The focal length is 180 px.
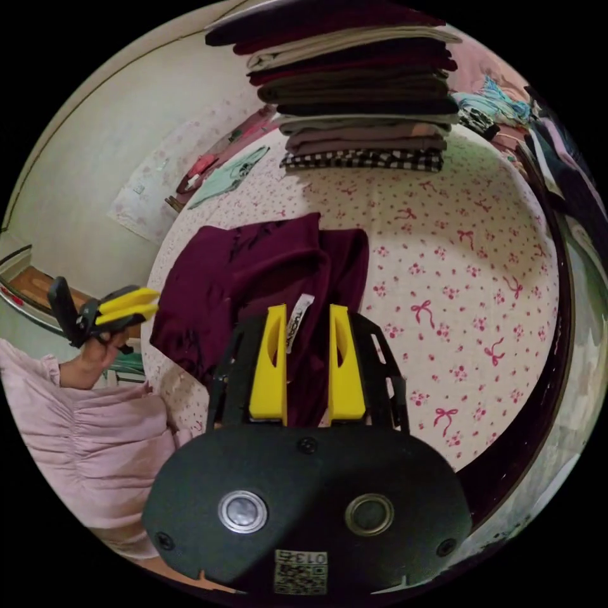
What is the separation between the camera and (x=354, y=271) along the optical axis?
201 millimetres

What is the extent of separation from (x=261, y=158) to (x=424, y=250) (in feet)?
2.03

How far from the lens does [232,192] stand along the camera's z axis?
1.499 ft

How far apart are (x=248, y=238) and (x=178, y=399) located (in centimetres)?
35.6

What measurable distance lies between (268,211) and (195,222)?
0.38 metres

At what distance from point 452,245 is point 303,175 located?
32.3 centimetres

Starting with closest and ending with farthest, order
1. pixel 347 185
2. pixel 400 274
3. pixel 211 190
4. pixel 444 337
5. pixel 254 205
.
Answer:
pixel 444 337
pixel 400 274
pixel 347 185
pixel 254 205
pixel 211 190

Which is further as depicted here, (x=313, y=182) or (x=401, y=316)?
(x=313, y=182)

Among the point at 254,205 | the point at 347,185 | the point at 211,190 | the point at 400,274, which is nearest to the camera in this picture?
the point at 400,274

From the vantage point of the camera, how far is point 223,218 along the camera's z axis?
409 millimetres

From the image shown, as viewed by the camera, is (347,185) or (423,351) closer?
(423,351)

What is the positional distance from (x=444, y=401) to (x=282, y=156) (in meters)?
0.65

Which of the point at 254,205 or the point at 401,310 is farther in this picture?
the point at 254,205

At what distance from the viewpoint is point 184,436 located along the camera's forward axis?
23.8 cm

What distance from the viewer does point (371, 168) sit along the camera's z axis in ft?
0.83

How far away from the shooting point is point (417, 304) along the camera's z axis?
6.51 inches

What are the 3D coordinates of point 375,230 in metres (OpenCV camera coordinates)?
(0.094, -0.103, 0.212)

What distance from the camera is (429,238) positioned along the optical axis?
0.583 ft

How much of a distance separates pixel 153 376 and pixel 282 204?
1.738ft

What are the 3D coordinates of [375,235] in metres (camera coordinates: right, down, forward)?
(0.091, -0.095, 0.210)

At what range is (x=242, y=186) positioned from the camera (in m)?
0.44

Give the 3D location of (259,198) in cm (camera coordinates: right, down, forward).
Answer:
(-10.6, -25.8, 36.2)

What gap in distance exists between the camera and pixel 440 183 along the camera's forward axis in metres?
0.19
